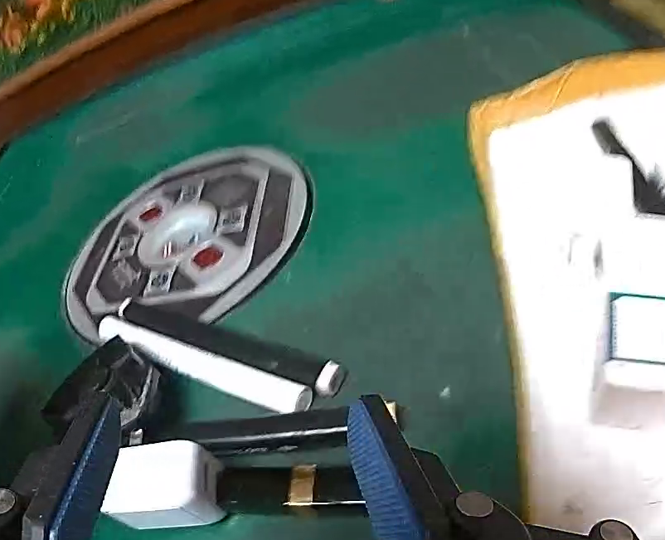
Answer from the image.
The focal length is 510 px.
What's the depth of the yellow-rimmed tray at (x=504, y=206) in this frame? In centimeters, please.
Approx. 22.0 centimeters

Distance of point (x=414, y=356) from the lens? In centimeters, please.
Approx. 22.5 centimeters

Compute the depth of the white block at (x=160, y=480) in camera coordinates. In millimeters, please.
Approx. 169 millimeters

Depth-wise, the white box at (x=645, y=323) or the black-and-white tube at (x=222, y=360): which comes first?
The white box

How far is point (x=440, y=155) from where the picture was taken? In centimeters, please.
Approx. 32.0 centimeters

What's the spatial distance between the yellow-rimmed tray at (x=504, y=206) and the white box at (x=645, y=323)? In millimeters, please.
Approx. 85 millimeters

